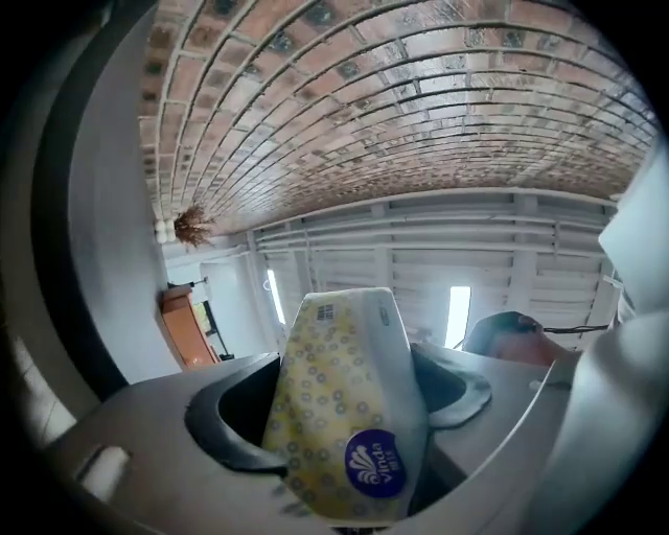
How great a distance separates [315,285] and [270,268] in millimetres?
1354

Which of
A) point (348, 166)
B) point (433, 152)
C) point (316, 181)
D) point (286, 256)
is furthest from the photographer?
point (286, 256)

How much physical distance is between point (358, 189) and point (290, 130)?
833 mm

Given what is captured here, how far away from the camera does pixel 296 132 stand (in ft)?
1.204

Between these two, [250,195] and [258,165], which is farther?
[250,195]

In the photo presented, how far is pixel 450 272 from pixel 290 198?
1899 millimetres

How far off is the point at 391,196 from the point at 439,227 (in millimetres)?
542

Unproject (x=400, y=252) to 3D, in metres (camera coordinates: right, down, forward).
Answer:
(0.841, -0.206, 1.955)

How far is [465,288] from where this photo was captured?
45.89 inches

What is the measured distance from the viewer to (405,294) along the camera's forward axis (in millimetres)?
2047

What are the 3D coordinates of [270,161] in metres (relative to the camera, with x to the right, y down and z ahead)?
(-0.255, -0.415, 0.518)

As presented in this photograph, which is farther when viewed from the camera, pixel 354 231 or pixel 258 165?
pixel 354 231

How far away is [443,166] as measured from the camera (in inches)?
25.11

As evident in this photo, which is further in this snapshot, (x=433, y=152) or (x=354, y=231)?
(x=354, y=231)

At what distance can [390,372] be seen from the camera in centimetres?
7.4

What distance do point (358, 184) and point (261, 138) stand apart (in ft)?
2.383

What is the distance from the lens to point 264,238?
2.906 m

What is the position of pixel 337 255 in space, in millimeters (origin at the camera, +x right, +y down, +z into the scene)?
(17, -206, 2546)

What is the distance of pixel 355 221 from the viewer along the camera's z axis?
176.3 centimetres

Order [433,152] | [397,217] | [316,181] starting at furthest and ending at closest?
[397,217]
[316,181]
[433,152]

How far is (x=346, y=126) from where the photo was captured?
366 millimetres

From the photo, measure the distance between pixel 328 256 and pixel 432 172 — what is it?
6.708ft

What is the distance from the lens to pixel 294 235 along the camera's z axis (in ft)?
7.992
